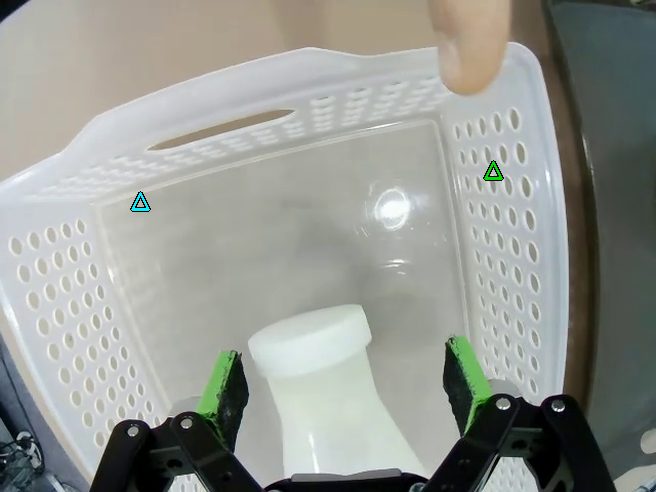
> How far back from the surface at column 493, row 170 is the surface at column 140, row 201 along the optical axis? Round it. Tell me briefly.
Estimated 4 centimeters.
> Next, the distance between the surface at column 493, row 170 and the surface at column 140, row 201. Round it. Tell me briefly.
~16 centimeters
